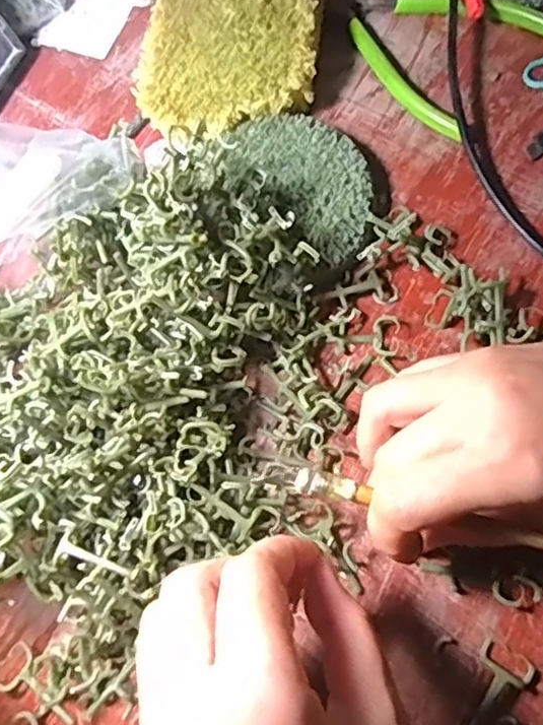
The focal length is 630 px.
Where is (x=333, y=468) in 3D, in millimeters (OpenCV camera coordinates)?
(30, 50, 298)

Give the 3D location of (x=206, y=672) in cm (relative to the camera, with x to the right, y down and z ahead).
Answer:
(-1.8, 8.8, 18.3)

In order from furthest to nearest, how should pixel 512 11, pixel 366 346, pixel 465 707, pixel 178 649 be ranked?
pixel 512 11 → pixel 366 346 → pixel 465 707 → pixel 178 649

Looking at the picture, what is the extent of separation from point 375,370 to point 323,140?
126 millimetres

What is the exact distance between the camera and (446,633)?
0.27 meters

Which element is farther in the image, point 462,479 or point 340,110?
point 340,110

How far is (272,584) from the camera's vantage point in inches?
7.64

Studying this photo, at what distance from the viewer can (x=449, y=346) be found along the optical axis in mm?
308

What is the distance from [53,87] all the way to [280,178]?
0.604 ft

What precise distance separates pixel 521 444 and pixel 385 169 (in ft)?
0.64

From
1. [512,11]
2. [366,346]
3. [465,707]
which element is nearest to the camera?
[465,707]

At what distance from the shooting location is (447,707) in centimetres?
26.0

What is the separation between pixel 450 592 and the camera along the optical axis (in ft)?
0.90

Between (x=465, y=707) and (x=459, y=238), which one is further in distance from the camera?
(x=459, y=238)

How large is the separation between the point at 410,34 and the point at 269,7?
0.303 ft

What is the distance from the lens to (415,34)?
37.1 centimetres

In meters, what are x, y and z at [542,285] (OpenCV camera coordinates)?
(0.135, -0.038, 0.309)

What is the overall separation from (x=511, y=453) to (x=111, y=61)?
35.1cm

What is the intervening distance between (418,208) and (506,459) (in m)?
0.17

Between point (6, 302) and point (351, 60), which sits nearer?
point (6, 302)

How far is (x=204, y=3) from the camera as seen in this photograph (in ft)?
1.13

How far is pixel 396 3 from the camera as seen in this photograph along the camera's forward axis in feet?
1.22

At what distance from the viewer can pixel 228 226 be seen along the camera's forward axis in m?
0.28
